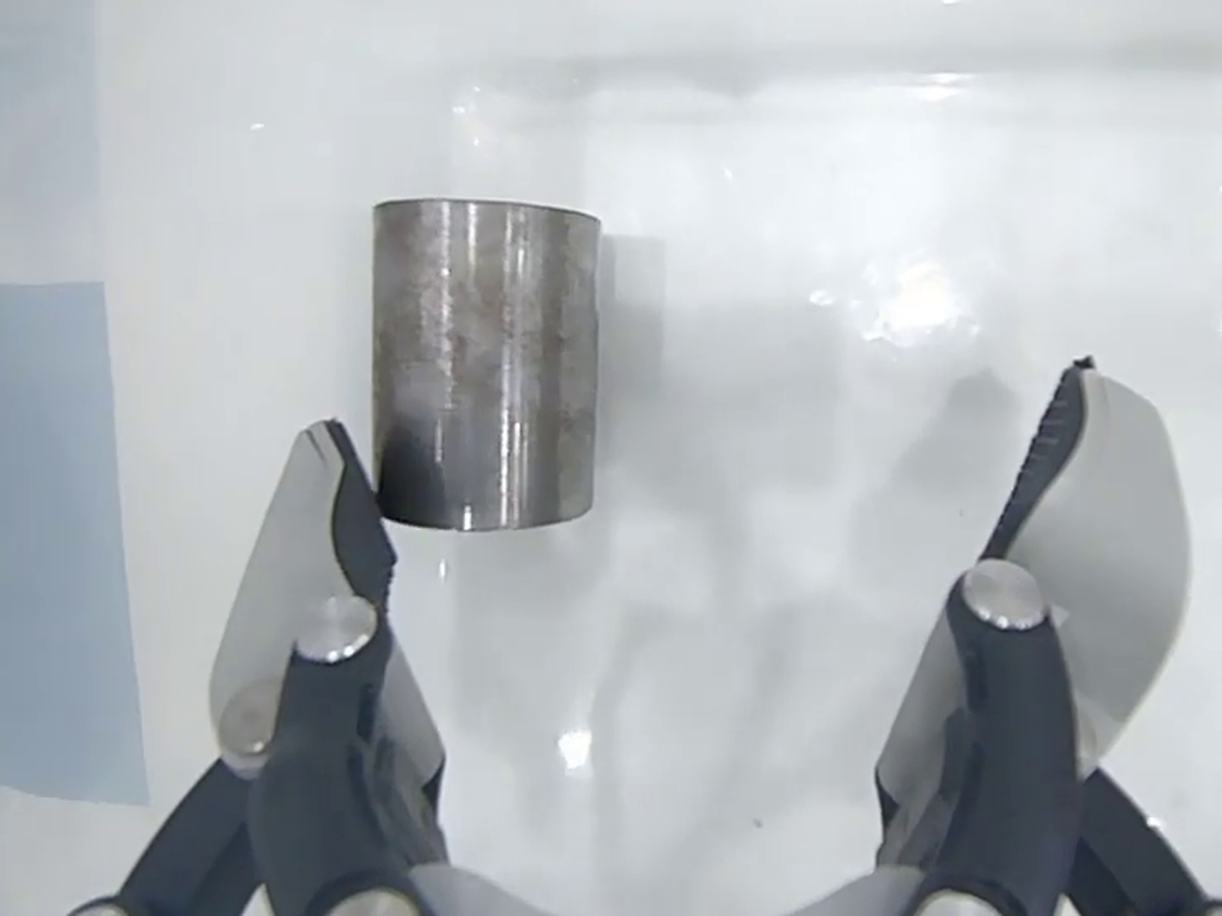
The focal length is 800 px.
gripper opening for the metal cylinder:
3.5 centimeters.
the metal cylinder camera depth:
12.1 centimeters.
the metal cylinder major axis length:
5.0 centimeters.
